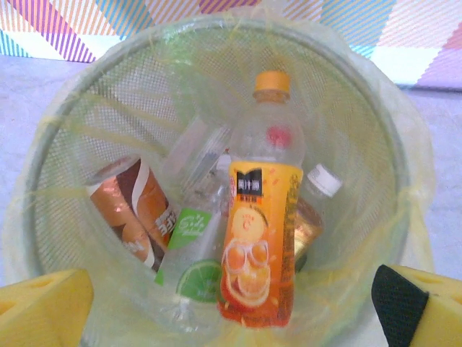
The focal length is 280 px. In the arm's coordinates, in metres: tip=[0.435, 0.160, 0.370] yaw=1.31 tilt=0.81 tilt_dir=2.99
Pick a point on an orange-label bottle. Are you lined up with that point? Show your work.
Orange-label bottle: pixel (255, 299)
Spot straight below the gripper: (252, 278)
Gap right in the image ≈ 0.002 m
Gap up in the image ≈ -0.015 m
Image right, in the arm's axes = (cos(yaw), sin(yaw)) = (cos(1.31), sin(1.31)) = (0.258, 0.966)
Image up, in the arm's axes = (-sin(yaw), cos(yaw)) = (-0.966, 0.258)
Move = gap right * image right + gap up * image up = 0.002 * (0.258, 0.966) + (-0.015) * (-0.966, 0.258) = (0.015, -0.002) m
New position = tip + move = (0.435, 0.160) + (0.015, -0.002) = (0.450, 0.158) m
Length of the move = sqrt(0.015^2 + (-0.002)^2) = 0.015 m
Lined up (within 0.02 m)? 0.015 < 0.02, so yes
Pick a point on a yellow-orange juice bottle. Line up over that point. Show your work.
Yellow-orange juice bottle: pixel (267, 142)
Spot straight below the gripper: (252, 278)
Gap right in the image ≈ 0.017 m
Gap up in the image ≈ 0.100 m
Image right, in the arm's axes = (cos(yaw), sin(yaw)) = (cos(1.31), sin(1.31)) = (0.258, 0.966)
Image up, in the arm's axes = (-sin(yaw), cos(yaw)) = (-0.966, 0.258)
Move = gap right * image right + gap up * image up = 0.017 * (0.258, 0.966) + 0.100 * (-0.966, 0.258) = (-0.092, 0.042) m
New position = tip + move = (0.435, 0.160) + (-0.092, 0.042) = (0.343, 0.202) m
Length of the move = sqrt((-0.092)^2 + 0.042^2) = 0.101 m
Lined up before moving (within 0.02 m)? 0.101 >= 0.02, so no
